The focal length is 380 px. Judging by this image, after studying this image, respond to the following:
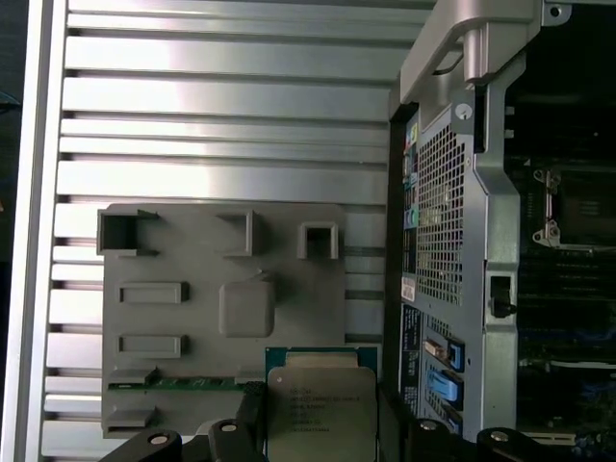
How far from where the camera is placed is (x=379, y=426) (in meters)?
0.137

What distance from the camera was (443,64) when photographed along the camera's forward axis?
27.5 centimetres

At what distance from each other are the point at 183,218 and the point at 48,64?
200mm

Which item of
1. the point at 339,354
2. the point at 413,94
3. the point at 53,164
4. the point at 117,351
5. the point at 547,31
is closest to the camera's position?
the point at 339,354

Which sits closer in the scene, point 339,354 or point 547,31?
point 339,354

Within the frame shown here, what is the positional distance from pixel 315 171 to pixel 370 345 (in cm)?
16.7

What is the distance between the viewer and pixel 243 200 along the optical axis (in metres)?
0.352

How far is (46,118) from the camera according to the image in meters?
0.352

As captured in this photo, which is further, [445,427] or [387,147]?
[387,147]

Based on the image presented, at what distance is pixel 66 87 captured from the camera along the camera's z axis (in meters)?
0.354

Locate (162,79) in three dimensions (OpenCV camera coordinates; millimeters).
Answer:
(-137, -147, 355)

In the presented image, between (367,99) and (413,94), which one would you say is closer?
(413,94)

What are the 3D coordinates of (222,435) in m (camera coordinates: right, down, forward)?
(-0.023, 0.053, 0.101)

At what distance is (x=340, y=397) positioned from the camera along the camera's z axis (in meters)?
0.141

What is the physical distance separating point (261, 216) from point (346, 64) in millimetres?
163

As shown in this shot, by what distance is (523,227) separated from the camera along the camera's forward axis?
13.11 inches

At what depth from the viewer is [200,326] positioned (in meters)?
0.340

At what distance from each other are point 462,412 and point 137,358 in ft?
0.894

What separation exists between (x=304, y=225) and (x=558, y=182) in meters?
0.227

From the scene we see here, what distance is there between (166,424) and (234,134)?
10.64 inches

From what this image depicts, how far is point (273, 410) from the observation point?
142mm

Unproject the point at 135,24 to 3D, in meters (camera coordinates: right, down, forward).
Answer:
(-0.164, -0.200, 0.356)

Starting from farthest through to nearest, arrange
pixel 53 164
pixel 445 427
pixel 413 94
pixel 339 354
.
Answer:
pixel 53 164
pixel 413 94
pixel 339 354
pixel 445 427
